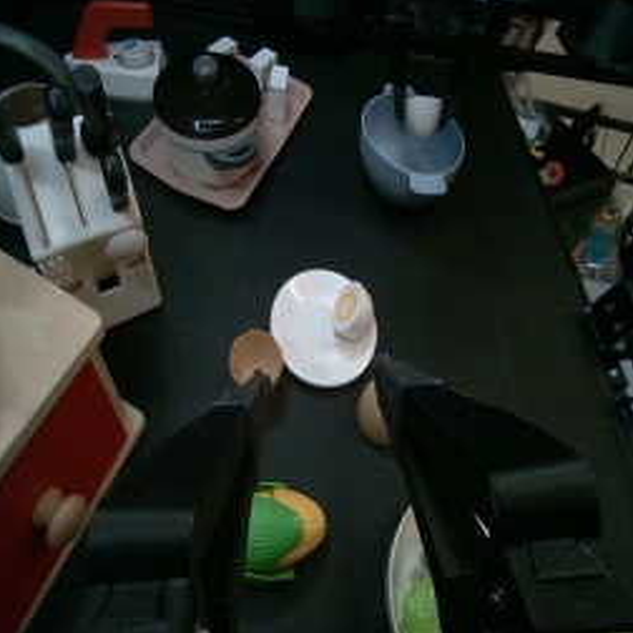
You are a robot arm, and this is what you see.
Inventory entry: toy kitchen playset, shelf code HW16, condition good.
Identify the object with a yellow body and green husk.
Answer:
A toy corn cob
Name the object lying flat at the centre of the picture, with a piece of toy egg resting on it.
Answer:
A white plate
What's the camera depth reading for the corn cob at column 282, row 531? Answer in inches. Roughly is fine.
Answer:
about 10 inches
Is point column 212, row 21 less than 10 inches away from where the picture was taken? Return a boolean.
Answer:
false
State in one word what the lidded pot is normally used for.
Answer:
Cooking
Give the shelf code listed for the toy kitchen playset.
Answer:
The shelf code for the toy kitchen playset is HW16.
